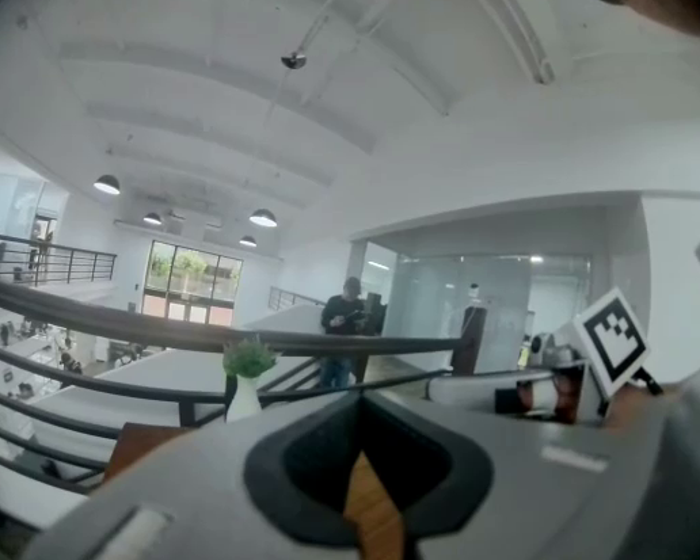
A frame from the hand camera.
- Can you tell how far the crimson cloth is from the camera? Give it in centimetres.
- No crimson cloth in view, so I can't say.
- Checking: how far is the vase from my camera right now? Give it in centimetres.
- 47 centimetres.
